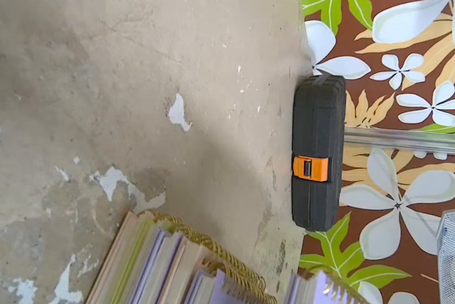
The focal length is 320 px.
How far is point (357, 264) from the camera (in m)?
0.699
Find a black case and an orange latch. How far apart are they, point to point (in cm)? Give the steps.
Black case: at (318, 119), depth ≈ 50.2 cm
Orange latch: at (309, 167), depth ≈ 52.5 cm
Difference in the image plane ≈ 7.1 cm
Depth difference = 52.5 - 50.2 = 2.3 cm
Straight-line distance = √(difference in the image plane² + depth difference²) = √(7.1² + 2.3²) = 7.5 cm
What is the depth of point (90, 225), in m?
0.172
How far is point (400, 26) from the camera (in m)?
0.546
